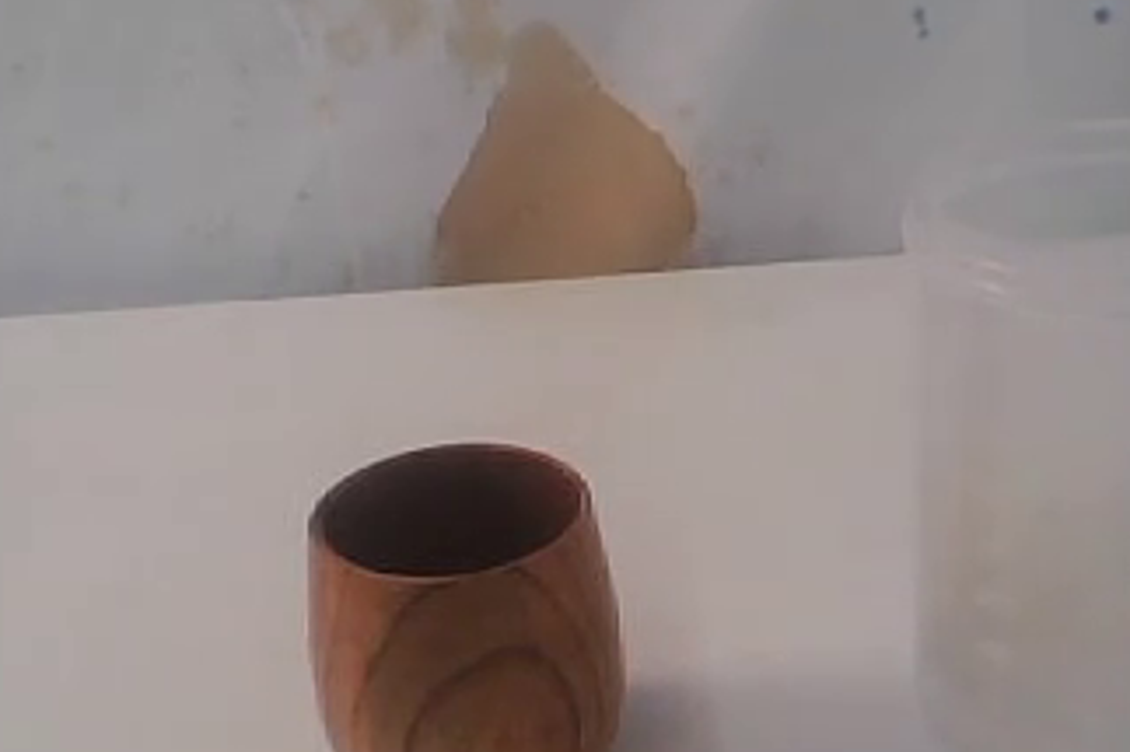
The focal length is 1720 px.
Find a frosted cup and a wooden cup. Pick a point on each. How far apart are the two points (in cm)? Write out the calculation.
Frosted cup: at (1128, 369), depth ≈ 34.9 cm
Wooden cup: at (474, 736), depth ≈ 38.3 cm
Difference in the image plane ≈ 15.5 cm
Depth difference = 38.3 − 34.9 = 3.4 cm
Distance = √(difference in the image plane² + depth difference²) = √(15.5² + 3.4²) = 15.9 cm
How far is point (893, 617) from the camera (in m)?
0.480
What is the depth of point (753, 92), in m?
0.703
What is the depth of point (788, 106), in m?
0.707
